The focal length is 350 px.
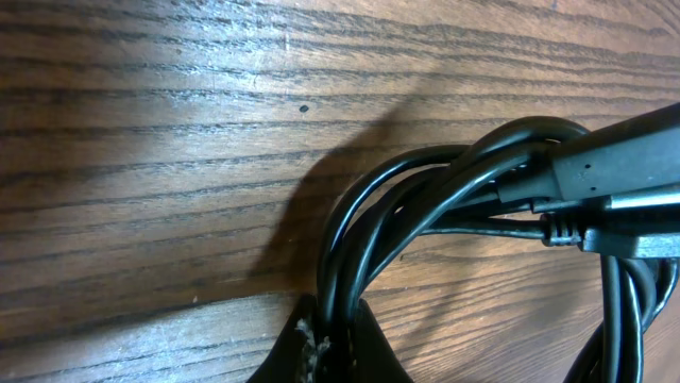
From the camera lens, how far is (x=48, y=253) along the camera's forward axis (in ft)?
0.228

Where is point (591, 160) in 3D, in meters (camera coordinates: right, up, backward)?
(0.058, 0.007, -0.079)

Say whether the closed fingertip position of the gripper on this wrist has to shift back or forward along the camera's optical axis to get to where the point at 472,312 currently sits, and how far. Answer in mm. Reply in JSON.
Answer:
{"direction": "forward", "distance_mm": 74}

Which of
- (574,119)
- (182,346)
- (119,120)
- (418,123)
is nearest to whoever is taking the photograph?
(119,120)

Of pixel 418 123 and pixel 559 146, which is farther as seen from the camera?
pixel 418 123

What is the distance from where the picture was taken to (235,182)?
0.086 metres

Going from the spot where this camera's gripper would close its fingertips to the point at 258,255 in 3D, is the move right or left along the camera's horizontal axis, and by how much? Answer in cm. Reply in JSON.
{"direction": "left", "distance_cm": 2.2}

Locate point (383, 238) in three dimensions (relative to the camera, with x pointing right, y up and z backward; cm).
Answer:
(1.0, -1.1, -8.5)

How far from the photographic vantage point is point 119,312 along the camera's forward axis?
0.080 m

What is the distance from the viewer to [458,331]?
0.547 feet

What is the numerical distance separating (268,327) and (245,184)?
0.151ft

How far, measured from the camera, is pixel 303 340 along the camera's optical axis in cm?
6.8

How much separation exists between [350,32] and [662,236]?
0.306 ft

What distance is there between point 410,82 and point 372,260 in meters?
0.057

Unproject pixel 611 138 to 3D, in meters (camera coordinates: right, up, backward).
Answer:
(0.061, 0.012, -0.077)

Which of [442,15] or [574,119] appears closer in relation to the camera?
[442,15]

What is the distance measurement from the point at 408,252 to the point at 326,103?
6.6cm

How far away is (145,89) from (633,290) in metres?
0.140

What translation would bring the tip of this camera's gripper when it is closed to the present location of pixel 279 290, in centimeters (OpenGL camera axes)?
(-1.7, 0.4, -0.8)

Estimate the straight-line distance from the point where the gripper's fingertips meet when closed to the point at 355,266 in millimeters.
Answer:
22

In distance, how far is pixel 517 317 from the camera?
0.199 metres

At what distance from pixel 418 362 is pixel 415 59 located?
0.128 meters

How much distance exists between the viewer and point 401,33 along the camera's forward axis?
99mm

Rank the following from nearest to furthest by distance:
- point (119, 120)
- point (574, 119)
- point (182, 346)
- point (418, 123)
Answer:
point (119, 120)
point (182, 346)
point (418, 123)
point (574, 119)

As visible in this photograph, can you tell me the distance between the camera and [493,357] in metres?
0.197

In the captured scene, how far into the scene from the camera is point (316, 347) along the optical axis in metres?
0.082

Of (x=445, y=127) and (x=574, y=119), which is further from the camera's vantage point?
(x=574, y=119)
